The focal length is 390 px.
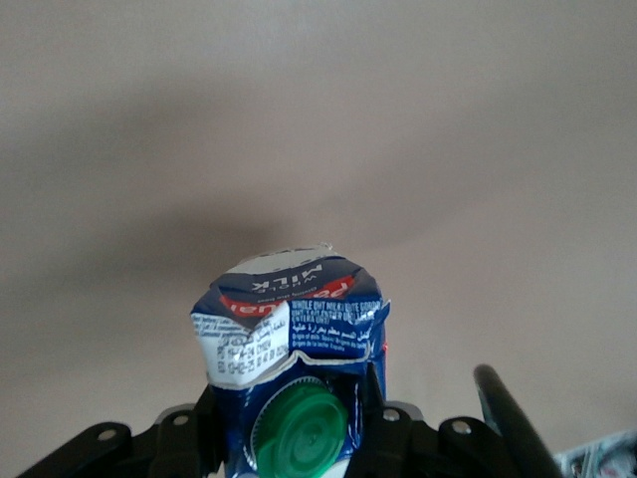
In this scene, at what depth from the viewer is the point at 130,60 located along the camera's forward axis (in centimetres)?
31.0

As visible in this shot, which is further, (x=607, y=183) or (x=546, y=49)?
(x=607, y=183)

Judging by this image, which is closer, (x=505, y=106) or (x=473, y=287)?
(x=505, y=106)

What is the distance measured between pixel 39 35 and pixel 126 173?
11.7 centimetres

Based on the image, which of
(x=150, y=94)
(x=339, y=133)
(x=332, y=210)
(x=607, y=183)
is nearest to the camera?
(x=150, y=94)

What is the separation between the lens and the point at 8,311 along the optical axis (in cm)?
38.2

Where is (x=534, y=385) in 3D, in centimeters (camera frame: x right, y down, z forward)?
(34.8, 23.6, 62.1)

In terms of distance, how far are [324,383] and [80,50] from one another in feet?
1.067

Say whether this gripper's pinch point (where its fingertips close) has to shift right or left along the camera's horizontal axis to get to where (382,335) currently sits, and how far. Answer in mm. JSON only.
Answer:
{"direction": "right", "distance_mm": 32}

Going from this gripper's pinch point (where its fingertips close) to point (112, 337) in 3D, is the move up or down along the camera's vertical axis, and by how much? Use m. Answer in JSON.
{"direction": "down", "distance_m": 0.046}

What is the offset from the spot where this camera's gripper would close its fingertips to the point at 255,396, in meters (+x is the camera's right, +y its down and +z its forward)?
(-0.009, -0.013, -0.049)

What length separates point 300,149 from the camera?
371 millimetres

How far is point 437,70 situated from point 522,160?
5.88 inches

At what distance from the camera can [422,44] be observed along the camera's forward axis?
350mm

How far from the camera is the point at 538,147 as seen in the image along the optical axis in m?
0.424

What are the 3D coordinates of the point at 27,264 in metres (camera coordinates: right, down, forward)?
(-0.281, 0.023, 0.366)

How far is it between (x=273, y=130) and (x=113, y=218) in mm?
172

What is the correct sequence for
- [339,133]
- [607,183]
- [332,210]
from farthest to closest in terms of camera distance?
1. [607,183]
2. [332,210]
3. [339,133]

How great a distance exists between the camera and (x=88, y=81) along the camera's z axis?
310 mm

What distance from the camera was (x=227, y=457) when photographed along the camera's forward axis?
0.123m

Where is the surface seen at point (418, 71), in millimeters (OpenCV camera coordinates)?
(92, -159, 360)

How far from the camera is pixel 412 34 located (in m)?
0.345

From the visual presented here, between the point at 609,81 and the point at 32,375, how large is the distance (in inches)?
27.65

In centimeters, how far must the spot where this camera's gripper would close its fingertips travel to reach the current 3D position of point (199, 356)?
33.1

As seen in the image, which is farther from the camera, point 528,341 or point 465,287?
point 528,341

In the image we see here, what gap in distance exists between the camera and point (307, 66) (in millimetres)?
339

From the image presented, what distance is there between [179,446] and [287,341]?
3.9 cm
